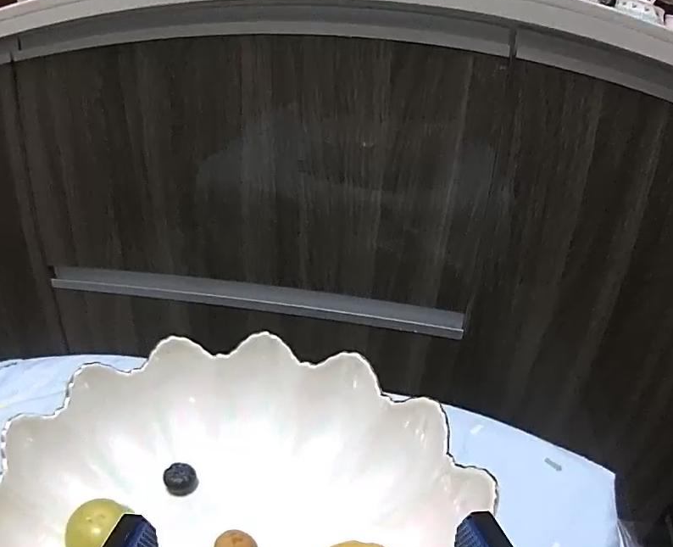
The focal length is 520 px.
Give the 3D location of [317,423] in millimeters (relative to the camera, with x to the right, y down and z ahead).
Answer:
(-12, 96, 327)

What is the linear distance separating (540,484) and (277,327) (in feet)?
1.374

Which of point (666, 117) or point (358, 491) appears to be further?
point (666, 117)

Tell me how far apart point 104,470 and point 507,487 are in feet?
0.883

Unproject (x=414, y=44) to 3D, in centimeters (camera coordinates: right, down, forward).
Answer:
(8.0, -23.5, 49.1)

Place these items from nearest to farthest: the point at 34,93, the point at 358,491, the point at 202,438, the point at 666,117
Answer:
the point at 358,491, the point at 202,438, the point at 666,117, the point at 34,93

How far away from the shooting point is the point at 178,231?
631 millimetres

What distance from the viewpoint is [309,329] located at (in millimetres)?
664

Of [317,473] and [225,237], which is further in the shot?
[225,237]

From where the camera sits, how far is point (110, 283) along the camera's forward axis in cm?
68.2

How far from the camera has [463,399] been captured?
674 millimetres

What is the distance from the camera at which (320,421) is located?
0.327 meters

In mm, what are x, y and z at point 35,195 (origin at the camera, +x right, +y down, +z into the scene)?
(-409, -127, 635)

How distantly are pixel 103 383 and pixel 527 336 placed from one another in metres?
0.494

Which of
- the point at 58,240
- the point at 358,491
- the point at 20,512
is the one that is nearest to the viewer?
the point at 20,512

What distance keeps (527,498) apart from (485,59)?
0.406m

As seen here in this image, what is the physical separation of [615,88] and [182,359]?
1.597 feet

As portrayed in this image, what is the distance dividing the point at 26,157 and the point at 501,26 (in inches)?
23.41

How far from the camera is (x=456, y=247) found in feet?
1.912

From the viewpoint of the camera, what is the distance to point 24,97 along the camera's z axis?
0.568m

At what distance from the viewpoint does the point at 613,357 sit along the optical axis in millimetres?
604

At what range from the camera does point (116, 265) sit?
668 millimetres

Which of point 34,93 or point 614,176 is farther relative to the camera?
point 34,93
